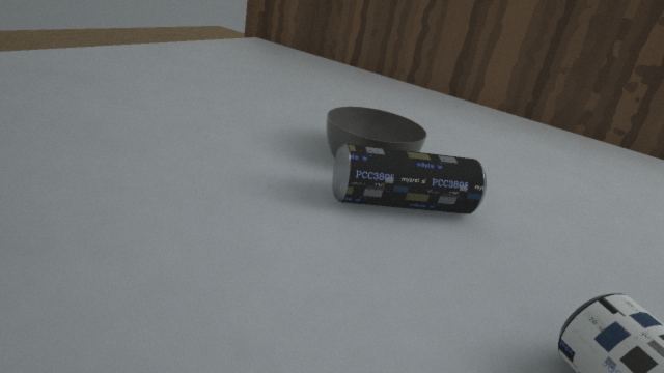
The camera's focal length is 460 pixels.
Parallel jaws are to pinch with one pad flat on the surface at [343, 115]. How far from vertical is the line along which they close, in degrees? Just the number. 83
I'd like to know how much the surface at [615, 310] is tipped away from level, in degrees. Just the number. 22
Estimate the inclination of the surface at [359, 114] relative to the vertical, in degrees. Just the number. 6
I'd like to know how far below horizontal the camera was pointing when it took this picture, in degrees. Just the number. 26
